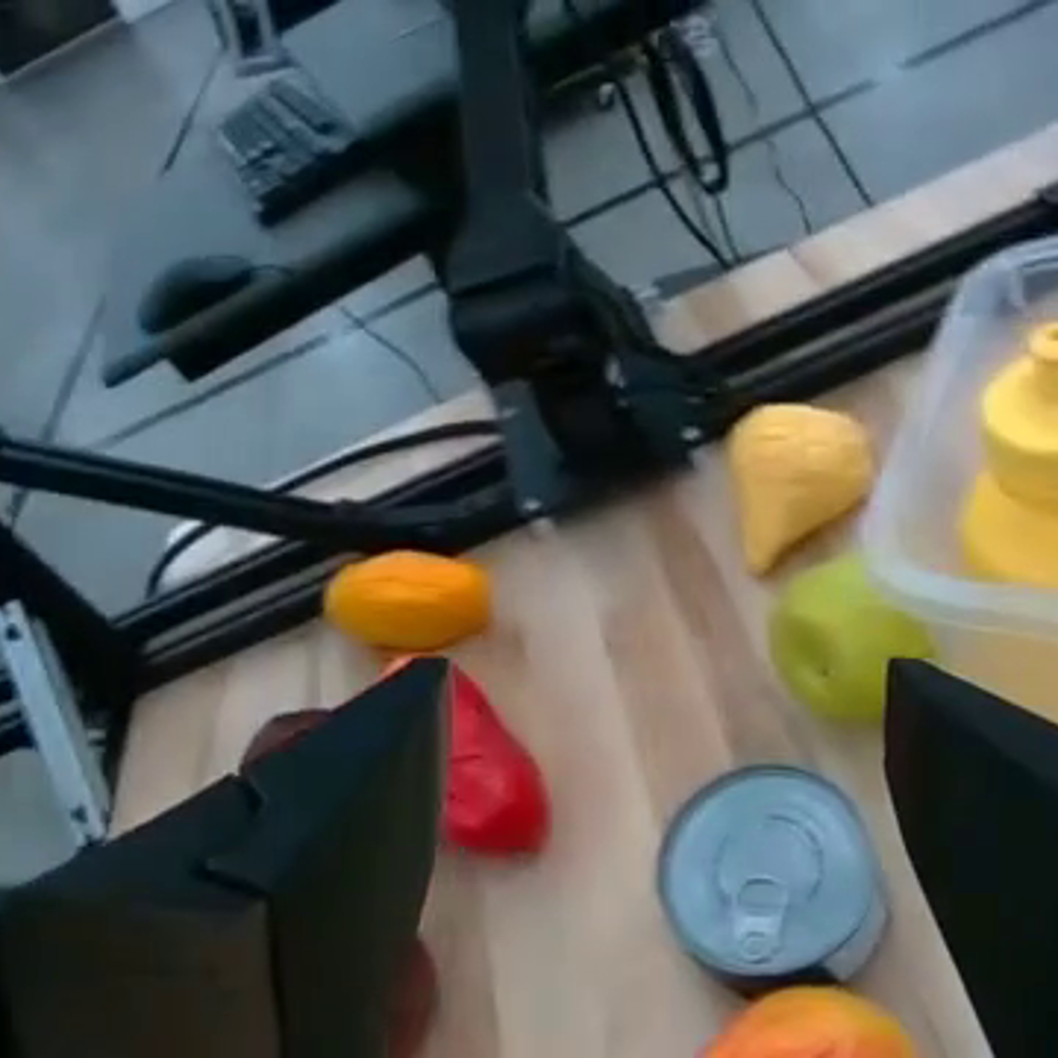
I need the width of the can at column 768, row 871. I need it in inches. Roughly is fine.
The can at column 768, row 871: about 3 inches.

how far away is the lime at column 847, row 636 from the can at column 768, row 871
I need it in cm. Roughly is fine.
It's about 10 centimetres.

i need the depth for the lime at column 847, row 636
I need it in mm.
Roughly 394 millimetres.

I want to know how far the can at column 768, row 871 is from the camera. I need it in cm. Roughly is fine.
The camera is 37 centimetres from the can at column 768, row 871.

